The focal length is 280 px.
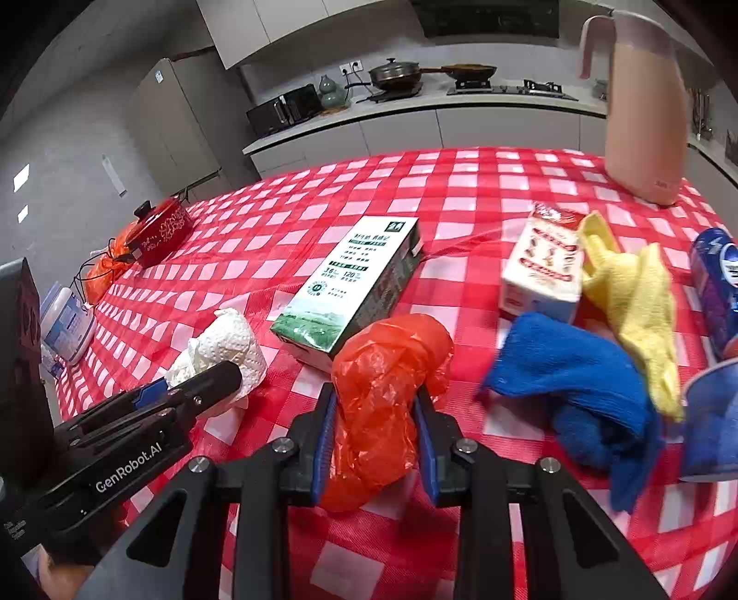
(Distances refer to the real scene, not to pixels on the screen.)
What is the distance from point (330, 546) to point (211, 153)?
2184mm

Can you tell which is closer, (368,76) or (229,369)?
(229,369)

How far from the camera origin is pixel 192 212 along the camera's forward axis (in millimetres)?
626

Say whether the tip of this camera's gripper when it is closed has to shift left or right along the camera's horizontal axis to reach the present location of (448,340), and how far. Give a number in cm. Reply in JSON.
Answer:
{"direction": "right", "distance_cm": 3.7}

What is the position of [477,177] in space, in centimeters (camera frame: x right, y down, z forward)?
(13.2, -17.4, 30.4)

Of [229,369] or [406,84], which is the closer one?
[229,369]

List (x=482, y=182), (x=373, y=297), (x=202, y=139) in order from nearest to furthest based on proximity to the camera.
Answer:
(x=373, y=297) → (x=482, y=182) → (x=202, y=139)

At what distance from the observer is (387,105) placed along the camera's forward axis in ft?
4.046

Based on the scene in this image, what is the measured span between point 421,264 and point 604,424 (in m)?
0.181

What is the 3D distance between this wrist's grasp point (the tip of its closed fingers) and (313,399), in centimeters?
6.4

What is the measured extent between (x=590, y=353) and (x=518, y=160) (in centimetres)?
34.7

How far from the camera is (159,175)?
1.672 meters

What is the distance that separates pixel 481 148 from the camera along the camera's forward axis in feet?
1.224

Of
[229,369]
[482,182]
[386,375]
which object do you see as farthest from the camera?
[482,182]

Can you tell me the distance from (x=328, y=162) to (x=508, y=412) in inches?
72.13

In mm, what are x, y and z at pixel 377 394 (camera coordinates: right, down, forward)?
(2, 30, 108)

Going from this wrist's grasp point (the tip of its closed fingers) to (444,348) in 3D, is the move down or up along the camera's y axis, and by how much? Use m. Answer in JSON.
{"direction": "up", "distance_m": 0.022}

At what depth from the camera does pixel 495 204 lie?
0.858ft

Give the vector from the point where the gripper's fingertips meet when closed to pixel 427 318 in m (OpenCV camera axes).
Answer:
(0.027, -0.036, 0.010)

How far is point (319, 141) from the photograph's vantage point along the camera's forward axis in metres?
1.481

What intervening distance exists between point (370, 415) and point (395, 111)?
1643 millimetres

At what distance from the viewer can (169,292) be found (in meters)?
0.352

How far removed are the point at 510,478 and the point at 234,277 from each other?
33.2 centimetres

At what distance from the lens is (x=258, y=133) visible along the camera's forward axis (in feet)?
5.418

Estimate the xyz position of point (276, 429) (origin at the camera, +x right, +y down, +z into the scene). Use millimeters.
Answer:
(-63, 74, 169)

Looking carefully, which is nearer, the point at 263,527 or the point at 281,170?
the point at 263,527

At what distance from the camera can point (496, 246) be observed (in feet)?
0.719
